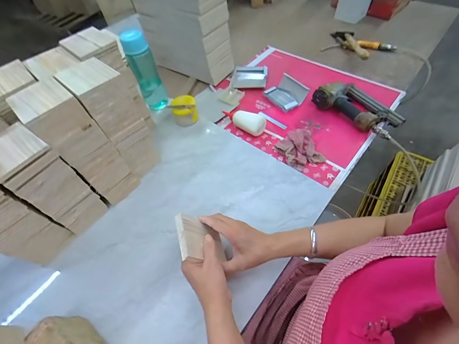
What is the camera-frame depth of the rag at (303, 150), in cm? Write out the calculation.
Opposite edges: (297, 128), (316, 163)
Real span parallel to the image plane: about 11.0 cm
Span in pixels = sqrt((316 - 297)^2 + (163 - 128)^2) = 40 px
Focal length: about 230 px
Distance from the camera = focal length * real span / span in pixels = 230 * 11.0 / 40 = 63.2 cm
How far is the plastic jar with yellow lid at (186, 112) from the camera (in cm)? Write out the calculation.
Opposite edges: (184, 94), (184, 126)
Real span parallel to the image plane: about 10.1 cm
Span in pixels = 126 - 94 = 32 px
Distance from the camera = focal length * real span / span in pixels = 230 * 10.1 / 32 = 72.6 cm
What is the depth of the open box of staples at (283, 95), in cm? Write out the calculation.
Opposite edges: (272, 86), (298, 106)
Real span parallel to the image plane: about 11.0 cm
Span in pixels = sqrt((298 - 272)^2 + (106 - 86)^2) = 33 px
Distance from the camera = focal length * real span / span in pixels = 230 * 11.0 / 33 = 76.7 cm
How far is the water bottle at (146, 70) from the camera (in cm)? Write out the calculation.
Opposite edges: (128, 29), (160, 110)
Real span parallel to the image plane: about 26.8 cm
Span in pixels = sqrt((160 - 128)^2 + (110 - 29)^2) = 87 px
Distance from the camera = focal length * real span / span in pixels = 230 * 26.8 / 87 = 70.9 cm
